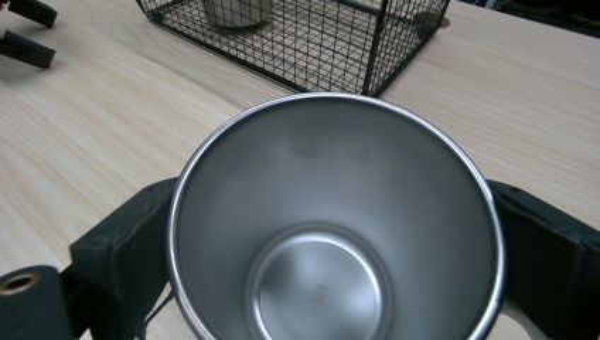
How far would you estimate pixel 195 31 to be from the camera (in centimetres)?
37.9

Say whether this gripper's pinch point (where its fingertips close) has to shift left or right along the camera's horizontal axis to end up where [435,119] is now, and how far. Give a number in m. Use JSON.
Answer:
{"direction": "right", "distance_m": 0.120}

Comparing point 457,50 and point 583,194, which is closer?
point 583,194

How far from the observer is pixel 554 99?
313 mm

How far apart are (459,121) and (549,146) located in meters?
0.08

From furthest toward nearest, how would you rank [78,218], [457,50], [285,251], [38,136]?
[457,50]
[38,136]
[78,218]
[285,251]

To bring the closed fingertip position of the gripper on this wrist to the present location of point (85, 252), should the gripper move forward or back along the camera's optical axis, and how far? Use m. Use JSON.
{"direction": "back", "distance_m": 0.059}

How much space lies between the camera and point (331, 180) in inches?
4.18

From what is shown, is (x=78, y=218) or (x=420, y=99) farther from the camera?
(x=420, y=99)

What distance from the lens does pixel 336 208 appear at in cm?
11.2

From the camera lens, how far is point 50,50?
12.59 inches

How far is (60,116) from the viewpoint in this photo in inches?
11.25

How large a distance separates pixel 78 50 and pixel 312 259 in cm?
39.8

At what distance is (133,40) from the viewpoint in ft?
1.21

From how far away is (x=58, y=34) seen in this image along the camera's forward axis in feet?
1.24

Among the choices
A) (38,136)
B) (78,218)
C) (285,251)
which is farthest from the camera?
(38,136)

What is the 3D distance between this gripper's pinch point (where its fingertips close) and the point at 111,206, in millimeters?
189

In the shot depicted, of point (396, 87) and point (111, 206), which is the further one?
point (396, 87)

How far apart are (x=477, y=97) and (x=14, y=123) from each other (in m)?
0.45

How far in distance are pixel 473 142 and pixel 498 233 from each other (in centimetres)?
23.0

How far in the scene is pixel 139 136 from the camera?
271 mm

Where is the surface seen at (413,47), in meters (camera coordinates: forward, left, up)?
(0.359, -0.134, 0.143)

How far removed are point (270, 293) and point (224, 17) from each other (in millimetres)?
349

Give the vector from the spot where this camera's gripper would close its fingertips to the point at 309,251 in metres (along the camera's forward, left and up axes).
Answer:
(0.000, 0.005, -0.023)

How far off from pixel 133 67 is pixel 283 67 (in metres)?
0.17

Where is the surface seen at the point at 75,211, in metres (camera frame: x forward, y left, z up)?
(0.224, 0.164, -0.031)

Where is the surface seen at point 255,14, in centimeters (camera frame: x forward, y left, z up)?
(37.0, 5.3, 18.7)
